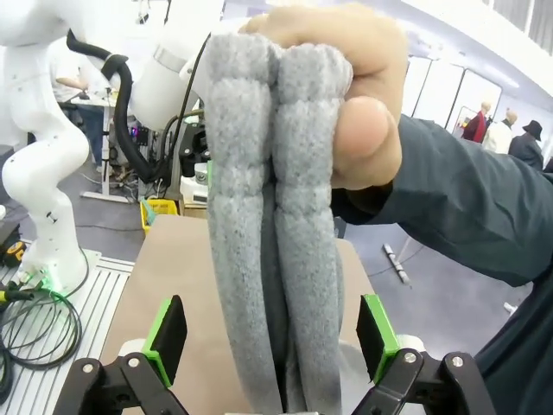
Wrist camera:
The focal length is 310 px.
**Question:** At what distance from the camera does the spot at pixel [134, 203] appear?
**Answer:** 2.32 m

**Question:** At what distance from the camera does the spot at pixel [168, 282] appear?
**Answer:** 0.63 m

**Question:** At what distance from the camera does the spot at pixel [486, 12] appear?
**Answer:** 2.47 m

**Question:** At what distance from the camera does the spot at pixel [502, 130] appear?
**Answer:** 2.69 m

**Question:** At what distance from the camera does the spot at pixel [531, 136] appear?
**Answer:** 2.32 m

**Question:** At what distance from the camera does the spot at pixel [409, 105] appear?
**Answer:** 4.98 m

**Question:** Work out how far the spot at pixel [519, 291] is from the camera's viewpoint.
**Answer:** 2.41 m

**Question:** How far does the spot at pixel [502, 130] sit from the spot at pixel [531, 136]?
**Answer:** 0.40 m

